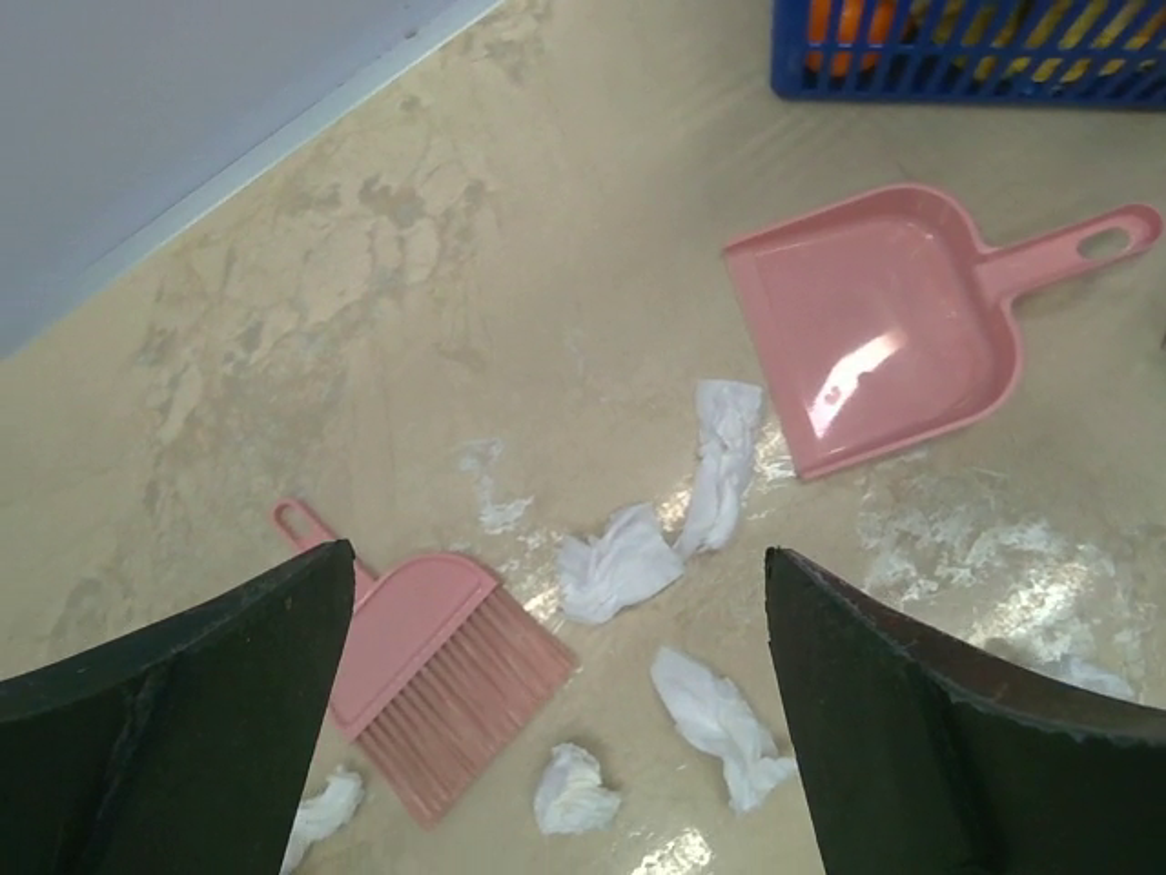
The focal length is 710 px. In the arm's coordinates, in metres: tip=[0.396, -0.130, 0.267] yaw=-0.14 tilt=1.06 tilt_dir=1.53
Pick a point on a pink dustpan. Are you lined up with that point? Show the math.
Pink dustpan: at (877, 299)
Spot straight below the gripper: (643, 583)
Offset right in the picture ≈ 0.133 m
Offset up in the picture ≈ 0.159 m
Picture right, in the arm's axes = (cos(yaw), sin(yaw)) = (cos(-0.14), sin(-0.14)) = (0.990, -0.140)
Picture up, in the arm's axes = (-sin(yaw), cos(yaw)) = (0.140, 0.990)
Move = offset right * picture right + offset up * picture up = 0.133 * (0.990, -0.140) + 0.159 * (0.140, 0.990) = (0.154, 0.139) m
Goal = tip + move = (0.396, -0.130) + (0.154, 0.139) = (0.550, 0.009) m
Length of the move = sqrt(0.154^2 + 0.139^2) = 0.207 m
Lined up (within 0.02 m)? 0.207 >= 0.02, so no
